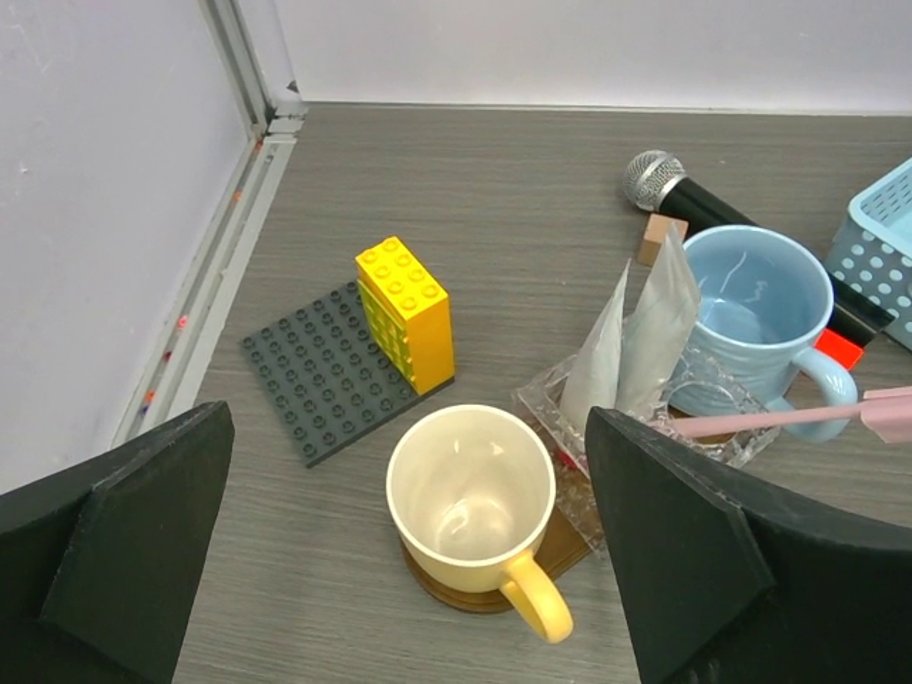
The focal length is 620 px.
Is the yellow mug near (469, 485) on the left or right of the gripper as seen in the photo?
In the photo, the yellow mug near (469, 485) is found to the right of the gripper.
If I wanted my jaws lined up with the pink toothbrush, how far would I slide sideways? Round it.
Measured sideways from the fingers, the position of the pink toothbrush is 8 in right.
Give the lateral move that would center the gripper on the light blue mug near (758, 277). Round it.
Relative to the jaws, the side-to-side position of the light blue mug near (758, 277) is 9 in right.
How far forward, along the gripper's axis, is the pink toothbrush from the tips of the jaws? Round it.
The forward offset of the pink toothbrush from the gripper's fingertips along the tool axis is 2 in.
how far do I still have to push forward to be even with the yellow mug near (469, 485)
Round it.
In the pointing direction, the distance still to close between the jaws and the yellow mug near (469, 485) is 4 in.
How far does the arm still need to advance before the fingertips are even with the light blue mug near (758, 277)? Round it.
The forward offset of the light blue mug near (758, 277) from the gripper's fingertips along the tool axis is 8 in.
